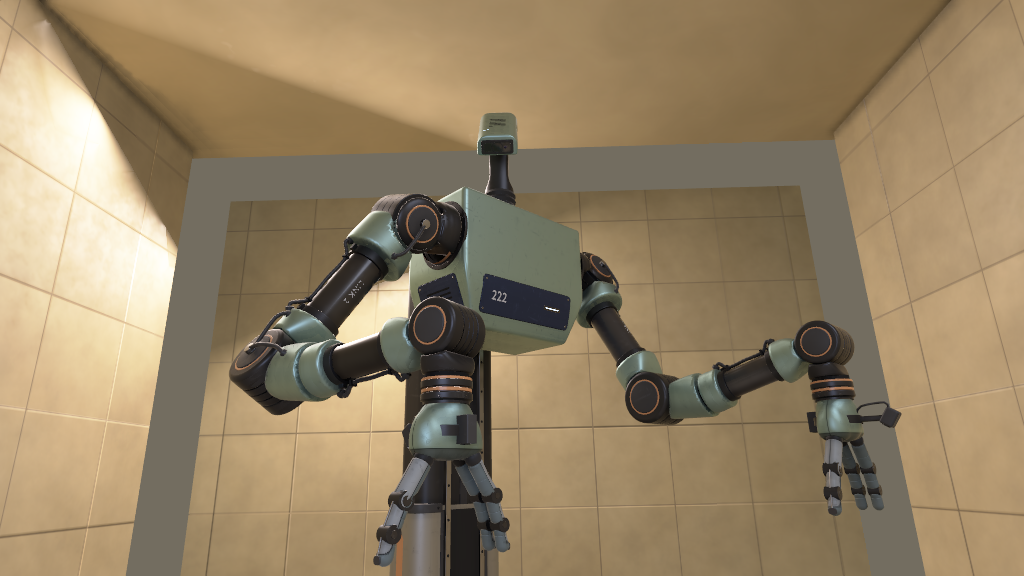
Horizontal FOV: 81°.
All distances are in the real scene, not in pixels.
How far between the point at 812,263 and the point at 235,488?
257.4 cm

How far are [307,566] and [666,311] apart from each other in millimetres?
1749

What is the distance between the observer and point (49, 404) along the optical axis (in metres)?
1.575

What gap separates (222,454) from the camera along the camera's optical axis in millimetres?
2417

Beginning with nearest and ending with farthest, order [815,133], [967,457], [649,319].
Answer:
[967,457] < [815,133] < [649,319]

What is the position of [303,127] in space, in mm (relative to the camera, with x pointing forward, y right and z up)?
(2162, -751, 578)

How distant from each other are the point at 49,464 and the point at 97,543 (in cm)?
32.5

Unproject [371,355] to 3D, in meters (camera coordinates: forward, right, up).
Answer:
(0.736, -0.172, -0.083)

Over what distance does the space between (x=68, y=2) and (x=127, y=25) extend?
134mm

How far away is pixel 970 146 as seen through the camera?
1582mm

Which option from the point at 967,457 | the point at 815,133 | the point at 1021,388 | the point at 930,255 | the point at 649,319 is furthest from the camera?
the point at 649,319

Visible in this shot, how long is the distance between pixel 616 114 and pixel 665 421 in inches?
52.32

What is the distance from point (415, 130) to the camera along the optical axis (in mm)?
2195

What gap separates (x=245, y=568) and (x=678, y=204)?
7.614 feet

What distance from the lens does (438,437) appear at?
644 mm

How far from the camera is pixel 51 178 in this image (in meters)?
1.601

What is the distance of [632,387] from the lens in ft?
3.737

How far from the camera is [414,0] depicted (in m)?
1.601

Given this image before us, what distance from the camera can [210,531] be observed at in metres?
2.330

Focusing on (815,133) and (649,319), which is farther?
(649,319)

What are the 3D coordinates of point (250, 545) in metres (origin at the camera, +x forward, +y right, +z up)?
(2.312, -1.008, -0.992)

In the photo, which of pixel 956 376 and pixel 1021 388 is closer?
pixel 1021 388

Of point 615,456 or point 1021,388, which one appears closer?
point 1021,388
